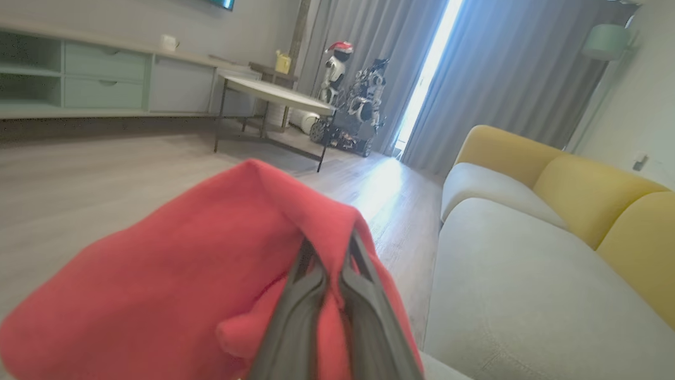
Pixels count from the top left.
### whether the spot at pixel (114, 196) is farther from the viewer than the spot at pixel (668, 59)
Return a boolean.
False

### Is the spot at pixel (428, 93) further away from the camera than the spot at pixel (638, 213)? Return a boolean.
True

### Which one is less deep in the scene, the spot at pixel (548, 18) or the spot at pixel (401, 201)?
The spot at pixel (401, 201)

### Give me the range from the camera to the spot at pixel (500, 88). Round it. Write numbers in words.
Three hundred twenty-five centimetres

